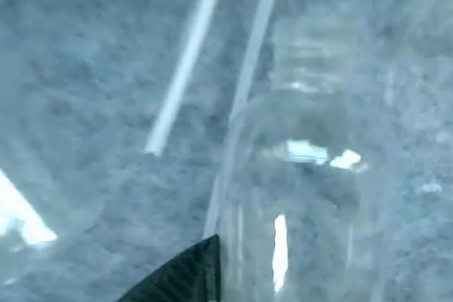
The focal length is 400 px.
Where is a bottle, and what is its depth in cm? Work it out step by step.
Position in the image: (306, 175)
Opposite edges: (221, 199), (386, 207)
Size in the image = sqrt((386 - 221)^2 + (207 - 199)^2) = 165 px
Actual size ≈ 4.6 cm
Depth = focal length * actual size / size in the image = 400 * 4.6 / 165 = 11.2 cm
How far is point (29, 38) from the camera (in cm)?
10.7
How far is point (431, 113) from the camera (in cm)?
10.8
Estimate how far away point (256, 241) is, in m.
0.113
